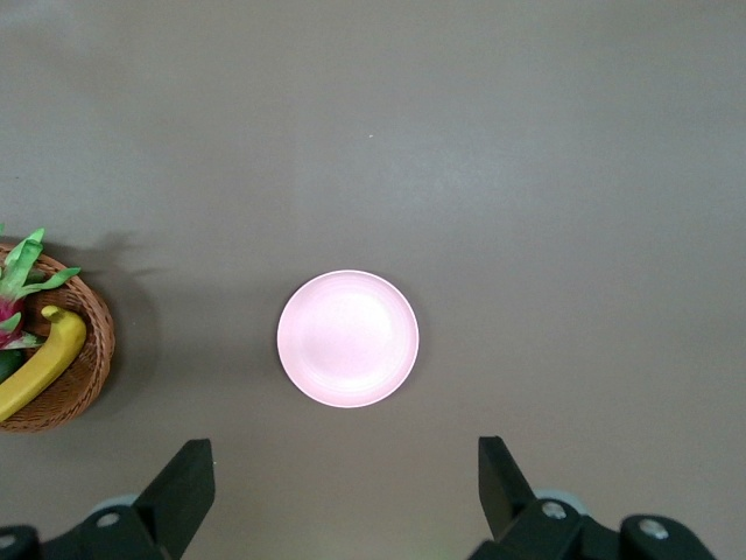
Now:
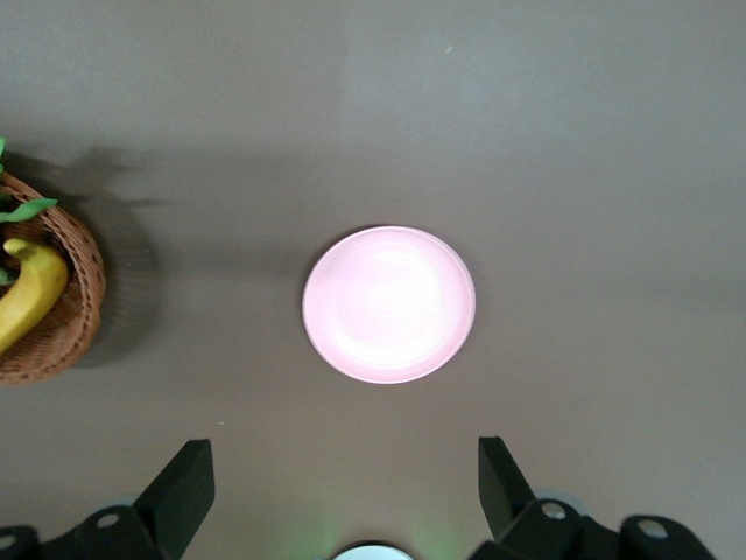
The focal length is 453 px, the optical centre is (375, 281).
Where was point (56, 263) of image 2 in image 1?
[78, 324]
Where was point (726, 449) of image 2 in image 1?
[674, 447]
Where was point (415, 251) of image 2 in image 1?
[365, 290]
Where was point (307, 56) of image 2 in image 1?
[266, 151]
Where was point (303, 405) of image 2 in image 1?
[286, 438]
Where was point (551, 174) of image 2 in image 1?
[465, 218]
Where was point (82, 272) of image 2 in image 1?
[98, 327]
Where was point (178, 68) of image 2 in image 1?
[172, 169]
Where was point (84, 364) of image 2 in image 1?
[95, 417]
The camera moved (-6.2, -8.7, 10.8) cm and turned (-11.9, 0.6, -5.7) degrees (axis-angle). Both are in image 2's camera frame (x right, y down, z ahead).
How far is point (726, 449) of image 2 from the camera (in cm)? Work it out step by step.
In image 1: (674, 447)
Lens distortion: small
Corrected for the turn = (674, 447) rotated by (11.9, -0.6, 5.7) degrees = (638, 372)
Shift in x = 638 - 726 = -88 px
Pixels from centre = 638 - 375 = 263 px
Depth = (focal length * move right - pixels from centre * move ahead) / shift = (453 * (-6.2) - 263 * 10.8) / (-88) = (-2808.6 - 2840.4) / (-88) = -5649 / (-88) = 64.2 cm
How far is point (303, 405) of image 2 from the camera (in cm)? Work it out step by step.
In image 1: (286, 438)
Lens distortion: small
Corrected for the turn = (286, 438) rotated by (11.9, -0.6, 5.7) degrees = (275, 329)
Shift in y = 329 - 405 = -76 px
Pixels from centre = 329 - 281 = 48 px
Depth = (focal length * move down - pixels from centre * move ahead) / shift = (453 * (-8.7) - 48 * 10.8) / (-76) = (-3941.1 - 518.4) / (-76) = -4459.5 / (-76) = 58.7 cm
